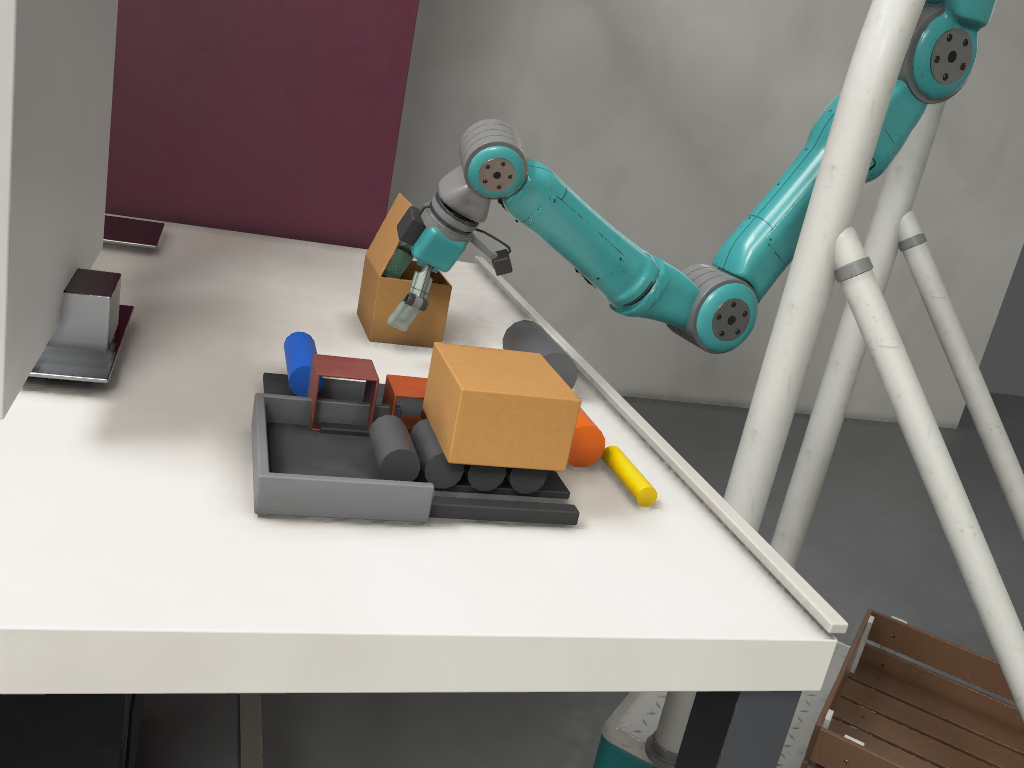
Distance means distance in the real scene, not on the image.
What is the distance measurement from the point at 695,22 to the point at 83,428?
3027mm

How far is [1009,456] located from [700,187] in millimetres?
2210

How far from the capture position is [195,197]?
5.690 feet

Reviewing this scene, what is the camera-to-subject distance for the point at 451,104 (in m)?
3.275

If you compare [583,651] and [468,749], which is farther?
[468,749]

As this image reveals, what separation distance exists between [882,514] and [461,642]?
110.31 inches

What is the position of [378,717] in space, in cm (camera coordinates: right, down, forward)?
(-24.1, 60.1, 173.5)

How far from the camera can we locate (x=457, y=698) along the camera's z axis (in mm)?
1830

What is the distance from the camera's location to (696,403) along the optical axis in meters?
3.948

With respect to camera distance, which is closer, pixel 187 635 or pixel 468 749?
pixel 187 635

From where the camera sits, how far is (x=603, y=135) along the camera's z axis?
3.450m

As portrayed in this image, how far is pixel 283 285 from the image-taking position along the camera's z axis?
1.475 m

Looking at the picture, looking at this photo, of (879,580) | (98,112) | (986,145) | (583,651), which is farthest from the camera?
(986,145)

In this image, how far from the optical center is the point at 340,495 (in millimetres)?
787

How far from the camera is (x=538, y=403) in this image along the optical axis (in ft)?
2.743

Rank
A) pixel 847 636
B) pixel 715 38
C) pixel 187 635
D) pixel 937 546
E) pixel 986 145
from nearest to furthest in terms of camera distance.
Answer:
pixel 187 635
pixel 847 636
pixel 937 546
pixel 715 38
pixel 986 145

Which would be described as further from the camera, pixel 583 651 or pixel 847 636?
pixel 847 636

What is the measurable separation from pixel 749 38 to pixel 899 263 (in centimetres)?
116.5

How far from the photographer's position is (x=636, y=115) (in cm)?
345.6

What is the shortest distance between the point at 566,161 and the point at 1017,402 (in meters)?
3.106

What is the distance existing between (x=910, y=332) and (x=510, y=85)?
2044 millimetres

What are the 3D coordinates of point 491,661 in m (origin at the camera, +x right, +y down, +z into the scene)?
(-0.015, 0.199, 0.690)

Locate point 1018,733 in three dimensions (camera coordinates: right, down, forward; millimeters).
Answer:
(849, 586, 1614)
